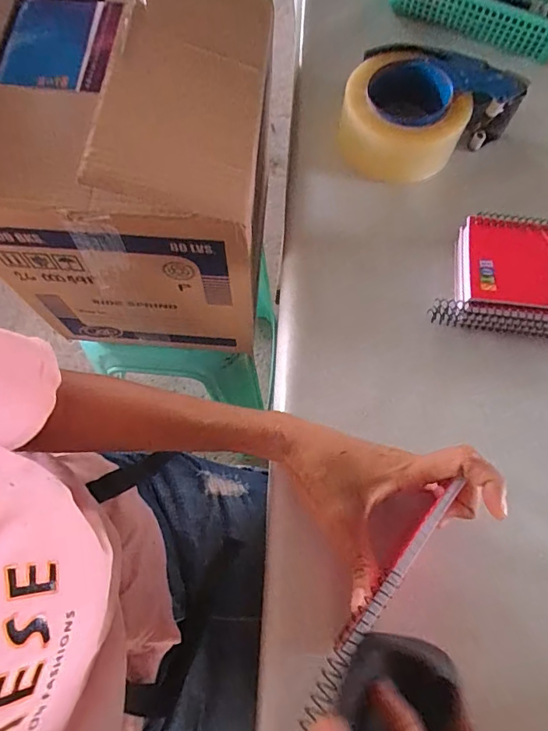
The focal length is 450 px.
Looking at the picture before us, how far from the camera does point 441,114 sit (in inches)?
16.48

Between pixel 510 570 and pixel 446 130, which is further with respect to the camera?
pixel 446 130

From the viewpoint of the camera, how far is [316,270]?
0.419 meters

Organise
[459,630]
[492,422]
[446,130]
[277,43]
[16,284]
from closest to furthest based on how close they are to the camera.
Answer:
[459,630]
[492,422]
[446,130]
[16,284]
[277,43]

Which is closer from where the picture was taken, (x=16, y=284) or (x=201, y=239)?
(x=201, y=239)

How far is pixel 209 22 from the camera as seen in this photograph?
1.532 feet

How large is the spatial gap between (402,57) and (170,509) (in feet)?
1.656

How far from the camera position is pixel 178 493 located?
50.5 centimetres

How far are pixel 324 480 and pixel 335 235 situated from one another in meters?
0.236

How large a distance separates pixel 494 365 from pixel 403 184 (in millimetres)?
194

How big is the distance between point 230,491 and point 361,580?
27.7cm

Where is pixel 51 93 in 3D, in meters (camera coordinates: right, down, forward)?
(-0.216, -0.264, 0.440)

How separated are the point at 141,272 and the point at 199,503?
263 millimetres

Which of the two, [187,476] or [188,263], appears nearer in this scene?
[188,263]

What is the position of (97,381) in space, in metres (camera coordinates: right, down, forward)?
(-0.141, 0.013, 0.361)

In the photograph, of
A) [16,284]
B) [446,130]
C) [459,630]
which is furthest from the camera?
[16,284]

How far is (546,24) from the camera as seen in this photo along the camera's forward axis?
1.554 ft

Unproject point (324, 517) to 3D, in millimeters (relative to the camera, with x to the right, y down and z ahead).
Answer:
(34, 102, 302)

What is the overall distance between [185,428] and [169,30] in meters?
0.405

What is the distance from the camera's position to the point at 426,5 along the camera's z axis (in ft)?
1.634

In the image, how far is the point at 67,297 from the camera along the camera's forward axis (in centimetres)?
52.6

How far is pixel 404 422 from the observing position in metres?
0.380

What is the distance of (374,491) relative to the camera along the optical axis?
0.299 metres
